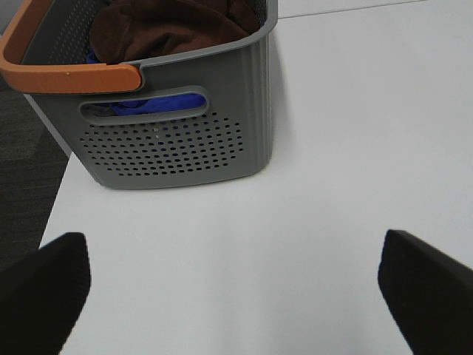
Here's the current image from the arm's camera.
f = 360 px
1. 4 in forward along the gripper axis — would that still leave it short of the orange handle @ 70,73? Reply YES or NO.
YES
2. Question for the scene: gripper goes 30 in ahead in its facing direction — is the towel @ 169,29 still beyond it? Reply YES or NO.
NO
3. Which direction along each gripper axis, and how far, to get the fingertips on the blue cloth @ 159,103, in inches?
2.7 in left, 0.0 in up and 9.7 in forward
